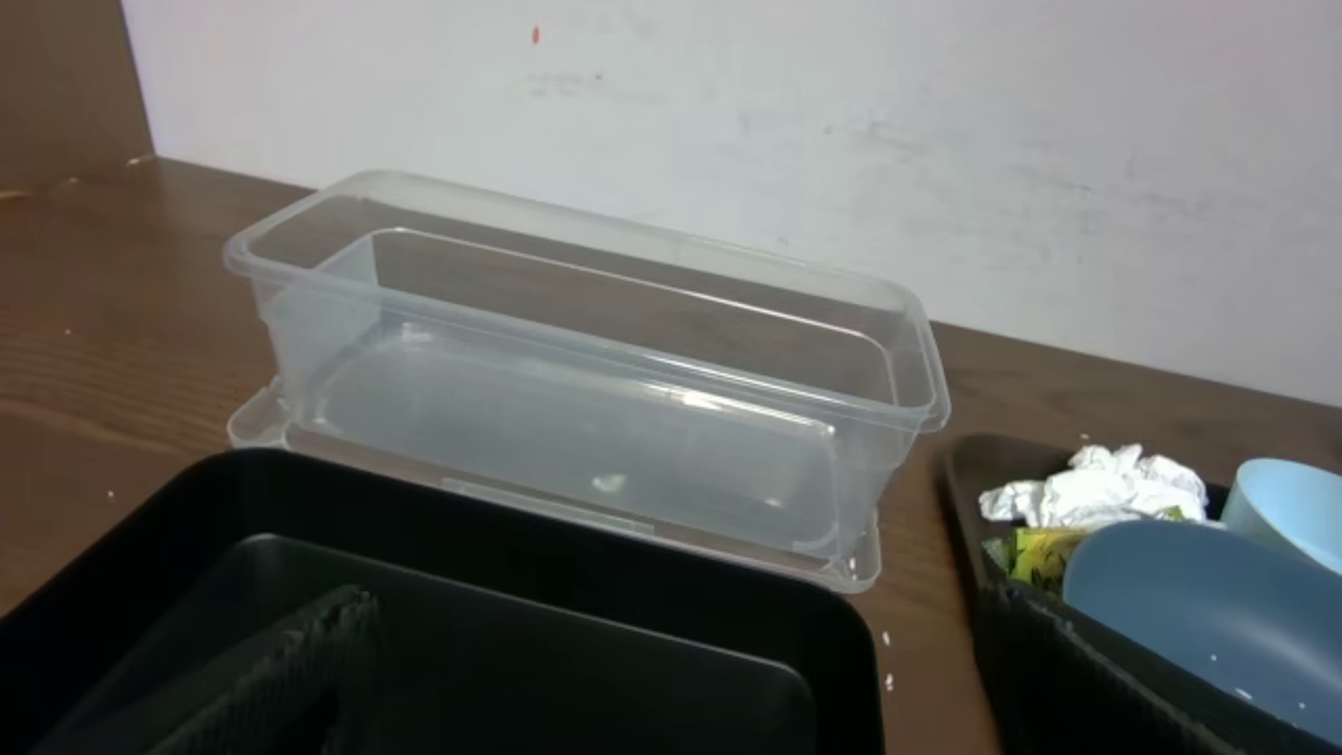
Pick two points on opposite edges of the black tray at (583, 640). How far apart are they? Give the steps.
Actual size ≈ 26.9 cm
Edge pixels: (28, 601), (846, 603)
Size in the image = √((846 − 28)² + (603 − 601)²) = 818 px
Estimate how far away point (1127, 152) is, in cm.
52.7
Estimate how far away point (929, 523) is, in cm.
37.8
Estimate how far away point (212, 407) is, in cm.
35.8
